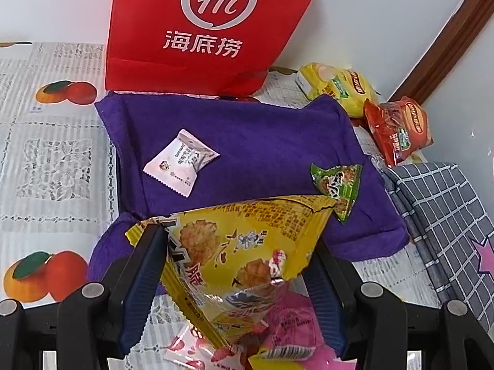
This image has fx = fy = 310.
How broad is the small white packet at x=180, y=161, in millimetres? 46 mm.
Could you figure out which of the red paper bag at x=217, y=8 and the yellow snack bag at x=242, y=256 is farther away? The red paper bag.
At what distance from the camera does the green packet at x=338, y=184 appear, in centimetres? 34.5 cm.
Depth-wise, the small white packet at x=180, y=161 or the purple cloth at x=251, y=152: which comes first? The small white packet.
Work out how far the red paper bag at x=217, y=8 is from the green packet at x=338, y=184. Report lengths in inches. 9.7 in.
